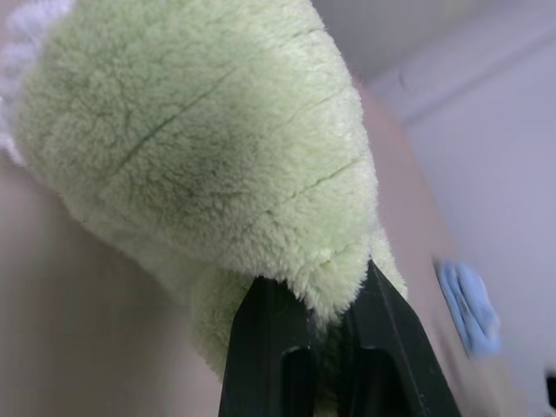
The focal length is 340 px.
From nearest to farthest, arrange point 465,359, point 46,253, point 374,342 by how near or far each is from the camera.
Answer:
point 374,342 < point 46,253 < point 465,359

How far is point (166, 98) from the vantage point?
61 millimetres

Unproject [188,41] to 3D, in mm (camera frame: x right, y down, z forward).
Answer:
(-16, -30, 60)

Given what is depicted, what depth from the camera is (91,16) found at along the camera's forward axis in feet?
0.201

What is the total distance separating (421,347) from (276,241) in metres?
0.033

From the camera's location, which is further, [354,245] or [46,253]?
[46,253]

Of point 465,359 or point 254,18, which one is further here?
point 465,359

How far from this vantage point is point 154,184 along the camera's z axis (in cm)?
6.5

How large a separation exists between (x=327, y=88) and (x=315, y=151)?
14 millimetres

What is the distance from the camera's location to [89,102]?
64mm

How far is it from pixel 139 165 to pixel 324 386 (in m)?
0.056

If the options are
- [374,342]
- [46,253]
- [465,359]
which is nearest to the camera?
[374,342]

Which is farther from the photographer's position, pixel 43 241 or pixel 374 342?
pixel 43 241

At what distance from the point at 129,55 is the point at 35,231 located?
13.3 cm

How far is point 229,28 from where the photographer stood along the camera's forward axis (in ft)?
0.203

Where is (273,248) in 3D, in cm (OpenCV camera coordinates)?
(-0.1, 0.7, 6.3)

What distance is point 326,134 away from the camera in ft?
0.216

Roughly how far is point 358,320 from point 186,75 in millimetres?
54

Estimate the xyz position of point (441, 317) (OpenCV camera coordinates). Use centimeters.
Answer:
(25.2, 16.5, 52.1)

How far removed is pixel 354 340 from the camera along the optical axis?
0.060 meters

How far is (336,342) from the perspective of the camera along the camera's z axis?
0.066m

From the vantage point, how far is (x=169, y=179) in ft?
0.211
